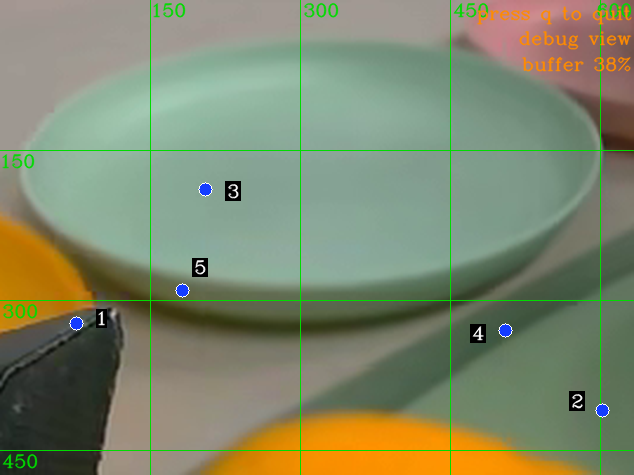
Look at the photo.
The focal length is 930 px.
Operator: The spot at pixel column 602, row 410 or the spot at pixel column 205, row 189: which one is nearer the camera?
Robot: spot at pixel column 602, row 410
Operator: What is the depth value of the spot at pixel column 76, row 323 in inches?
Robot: 3.7
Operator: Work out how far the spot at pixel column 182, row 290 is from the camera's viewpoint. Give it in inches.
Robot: 9.8
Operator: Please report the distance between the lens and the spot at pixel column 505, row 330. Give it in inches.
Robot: 9.9
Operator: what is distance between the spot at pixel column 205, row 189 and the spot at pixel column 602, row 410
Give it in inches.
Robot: 6.1
